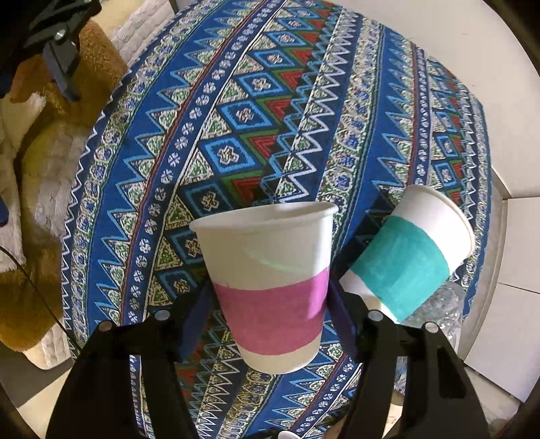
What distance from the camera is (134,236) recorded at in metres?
0.148

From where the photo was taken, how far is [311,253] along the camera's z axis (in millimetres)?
82

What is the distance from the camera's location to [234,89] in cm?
14.8

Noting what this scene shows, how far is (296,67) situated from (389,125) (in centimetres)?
10.2

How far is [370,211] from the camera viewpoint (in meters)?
0.154

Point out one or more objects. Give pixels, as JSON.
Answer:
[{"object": "pink band", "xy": [270, 287]}]

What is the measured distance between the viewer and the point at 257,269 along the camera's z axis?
79 mm

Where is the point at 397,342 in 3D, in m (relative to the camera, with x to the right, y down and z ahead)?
(0.048, 0.043, 0.056)

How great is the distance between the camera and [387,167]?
15.4cm

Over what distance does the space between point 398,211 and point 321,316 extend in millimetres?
86

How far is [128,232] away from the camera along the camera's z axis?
0.484ft

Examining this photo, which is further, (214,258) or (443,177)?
(443,177)

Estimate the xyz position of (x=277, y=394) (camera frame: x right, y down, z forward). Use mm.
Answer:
(10, 168, 154)

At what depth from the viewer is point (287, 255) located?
7.8cm

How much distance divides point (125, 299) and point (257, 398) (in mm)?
161

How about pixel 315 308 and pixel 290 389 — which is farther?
pixel 290 389

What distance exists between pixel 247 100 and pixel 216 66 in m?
0.054

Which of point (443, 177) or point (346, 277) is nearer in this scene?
point (346, 277)
